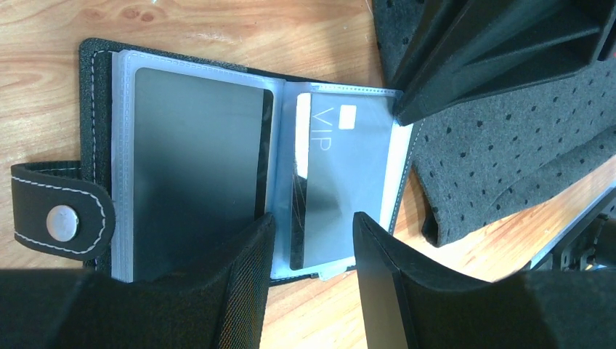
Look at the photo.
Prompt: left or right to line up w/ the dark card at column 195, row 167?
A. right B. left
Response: B

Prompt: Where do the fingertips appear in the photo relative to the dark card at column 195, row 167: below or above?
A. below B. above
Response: A

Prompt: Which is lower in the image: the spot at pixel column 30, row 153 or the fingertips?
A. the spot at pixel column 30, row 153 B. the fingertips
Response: B

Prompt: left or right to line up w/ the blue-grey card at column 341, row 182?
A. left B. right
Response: B

